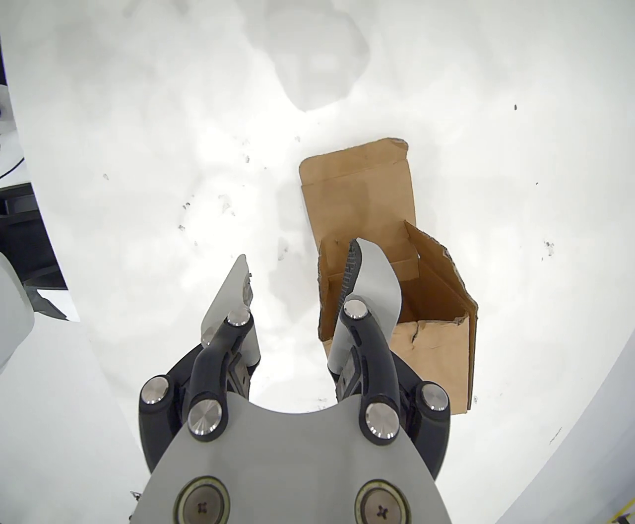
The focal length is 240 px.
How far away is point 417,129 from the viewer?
16.1cm

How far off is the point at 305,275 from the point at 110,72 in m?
0.213

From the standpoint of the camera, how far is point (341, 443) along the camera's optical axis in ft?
0.179

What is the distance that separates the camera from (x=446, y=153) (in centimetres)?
16.5

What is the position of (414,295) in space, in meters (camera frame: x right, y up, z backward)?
(0.091, -0.033, -0.195)

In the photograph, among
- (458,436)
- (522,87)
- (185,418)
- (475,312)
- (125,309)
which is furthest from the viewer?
(458,436)

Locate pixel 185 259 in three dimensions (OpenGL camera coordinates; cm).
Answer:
(-10.7, -0.3, -21.8)

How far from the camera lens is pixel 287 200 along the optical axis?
0.621 ft

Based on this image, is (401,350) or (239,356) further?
(401,350)

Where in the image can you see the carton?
(421, 307)

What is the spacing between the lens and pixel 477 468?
0.967 ft

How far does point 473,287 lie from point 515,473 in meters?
0.327

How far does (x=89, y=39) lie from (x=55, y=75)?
4.1cm

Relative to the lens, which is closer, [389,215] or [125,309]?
[389,215]

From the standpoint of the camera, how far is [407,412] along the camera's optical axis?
0.219 feet

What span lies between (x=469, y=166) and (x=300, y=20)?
151 mm

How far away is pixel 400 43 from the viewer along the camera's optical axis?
0.143 meters

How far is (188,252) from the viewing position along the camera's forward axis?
8.46 inches
